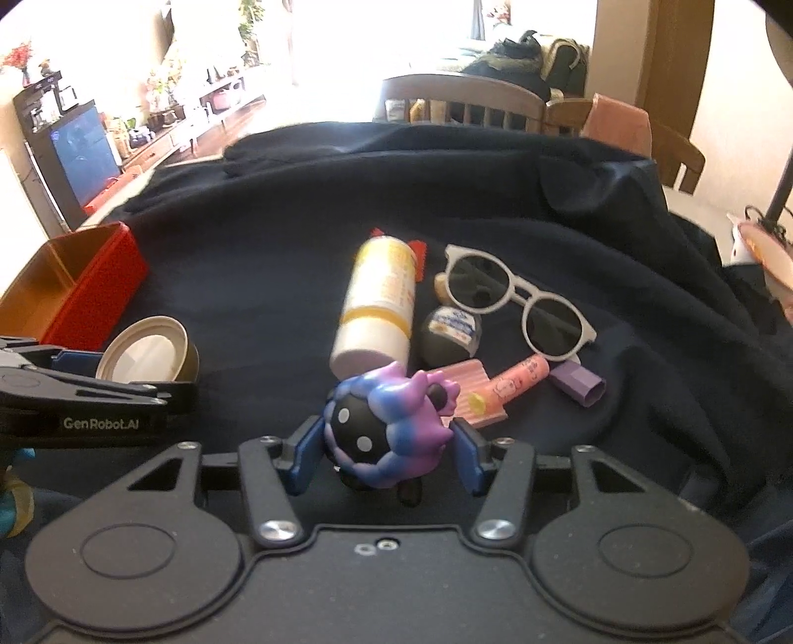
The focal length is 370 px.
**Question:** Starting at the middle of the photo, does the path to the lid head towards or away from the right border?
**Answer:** Away from.

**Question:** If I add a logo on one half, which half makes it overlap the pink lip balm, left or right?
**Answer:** Right.

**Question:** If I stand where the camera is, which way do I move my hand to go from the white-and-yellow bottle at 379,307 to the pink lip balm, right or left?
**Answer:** Right.

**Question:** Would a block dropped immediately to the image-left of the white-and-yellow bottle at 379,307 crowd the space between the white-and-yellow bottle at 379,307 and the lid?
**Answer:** Yes.

